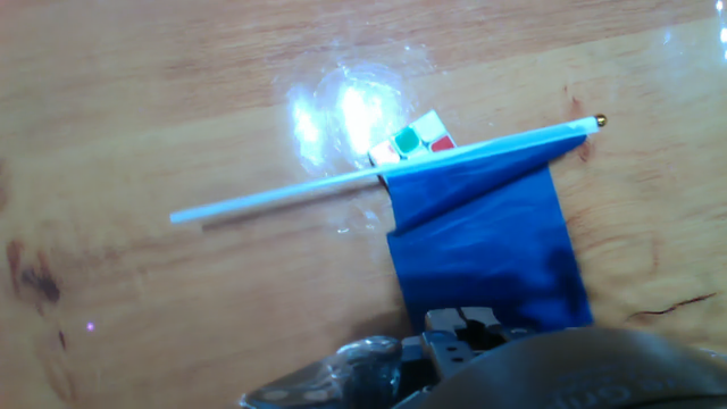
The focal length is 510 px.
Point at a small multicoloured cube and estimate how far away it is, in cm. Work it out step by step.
Location: (423, 138)
Edge pixels: (385, 164), (444, 128)
Apparent size = sqrt((444 - 385)^2 + (164 - 128)^2) = 69 px
Physical size: about 4.8 cm
Depth = focal length * physical size / apparent size = 510 * 4.8 / 69 = 35.5 cm
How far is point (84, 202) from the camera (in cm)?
41.3
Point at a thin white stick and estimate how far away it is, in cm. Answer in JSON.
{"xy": [584, 126], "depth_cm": 34.7}
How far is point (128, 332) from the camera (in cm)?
41.5
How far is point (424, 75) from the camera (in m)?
0.408
